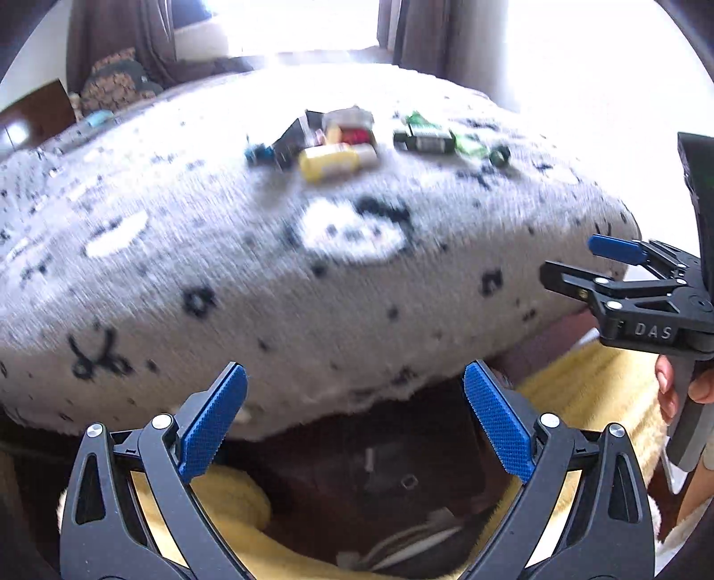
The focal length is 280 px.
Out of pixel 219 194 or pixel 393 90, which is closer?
pixel 219 194

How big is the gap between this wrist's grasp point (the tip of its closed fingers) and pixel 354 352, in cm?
8.9

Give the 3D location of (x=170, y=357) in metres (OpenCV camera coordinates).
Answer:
(-0.144, 0.054, 0.171)

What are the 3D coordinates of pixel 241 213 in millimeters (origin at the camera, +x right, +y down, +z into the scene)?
(-101, -64, 218)

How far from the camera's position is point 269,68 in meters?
1.226

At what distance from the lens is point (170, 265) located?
184mm

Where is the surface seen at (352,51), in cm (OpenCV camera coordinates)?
(-3.5, -150.6, 128.0)

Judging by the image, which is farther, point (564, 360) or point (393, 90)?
point (393, 90)

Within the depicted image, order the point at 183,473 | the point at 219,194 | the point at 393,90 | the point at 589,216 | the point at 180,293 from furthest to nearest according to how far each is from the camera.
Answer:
the point at 393,90 > the point at 589,216 > the point at 219,194 > the point at 180,293 > the point at 183,473

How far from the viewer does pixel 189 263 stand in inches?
7.34

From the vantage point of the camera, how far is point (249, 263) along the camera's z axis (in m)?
0.190

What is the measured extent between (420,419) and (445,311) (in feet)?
1.391

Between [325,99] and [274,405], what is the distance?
0.583 metres

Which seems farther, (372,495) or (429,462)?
(429,462)

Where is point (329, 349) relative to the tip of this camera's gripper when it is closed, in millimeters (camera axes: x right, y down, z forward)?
(-22, 13, 77)

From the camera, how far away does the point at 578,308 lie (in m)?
0.358

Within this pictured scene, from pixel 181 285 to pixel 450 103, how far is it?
692 mm

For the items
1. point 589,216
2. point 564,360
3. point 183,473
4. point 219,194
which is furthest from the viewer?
point 564,360

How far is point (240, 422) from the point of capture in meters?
0.245

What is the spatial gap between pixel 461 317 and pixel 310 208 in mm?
164

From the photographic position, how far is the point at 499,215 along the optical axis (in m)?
0.238

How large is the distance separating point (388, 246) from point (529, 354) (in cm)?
71.0

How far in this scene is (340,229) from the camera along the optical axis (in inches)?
8.23

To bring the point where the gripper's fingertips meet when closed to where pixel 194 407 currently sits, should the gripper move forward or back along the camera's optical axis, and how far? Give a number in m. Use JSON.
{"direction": "back", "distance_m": 0.058}

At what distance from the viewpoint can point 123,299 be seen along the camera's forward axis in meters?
0.163

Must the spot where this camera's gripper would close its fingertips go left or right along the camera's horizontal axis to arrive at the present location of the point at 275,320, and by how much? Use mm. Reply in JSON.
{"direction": "left", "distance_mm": 58}

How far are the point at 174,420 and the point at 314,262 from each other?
5.79 inches
